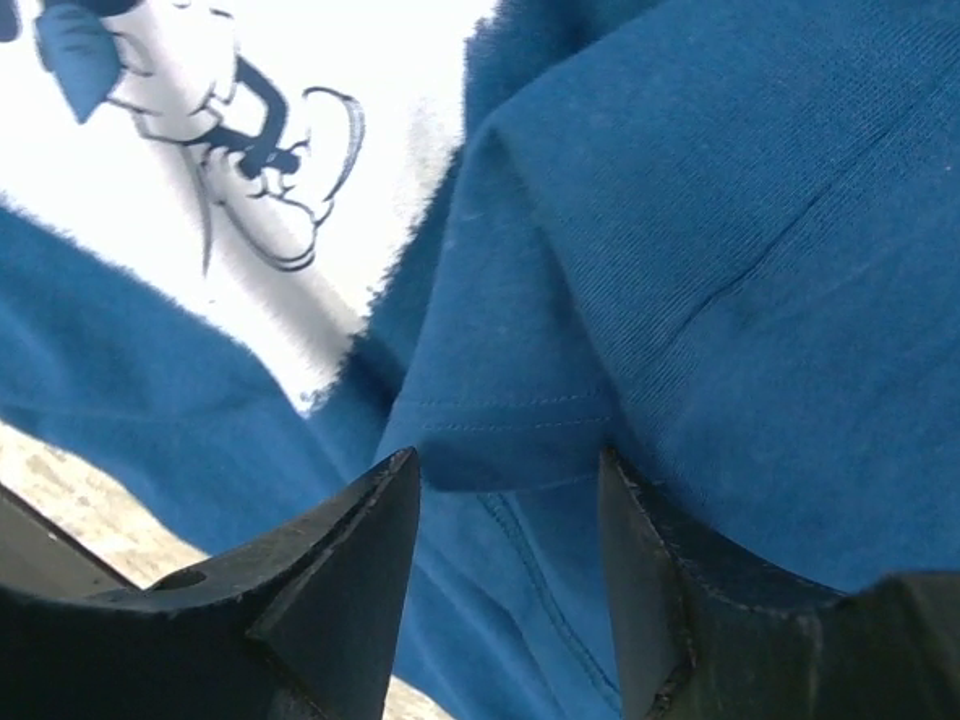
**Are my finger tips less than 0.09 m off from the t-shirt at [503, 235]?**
yes

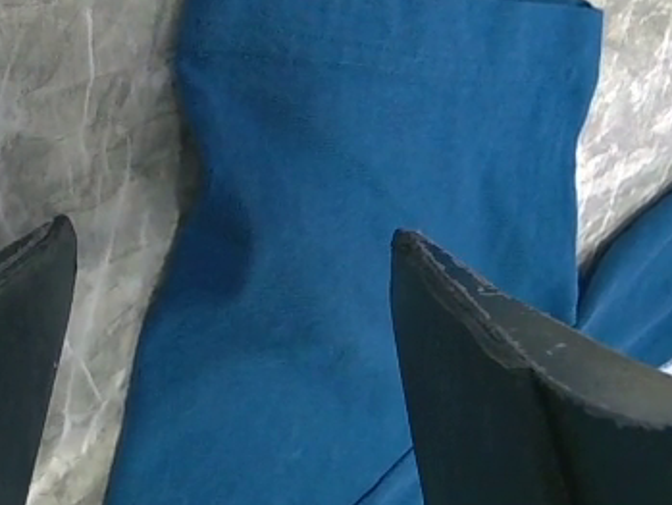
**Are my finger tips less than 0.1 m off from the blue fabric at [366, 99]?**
yes

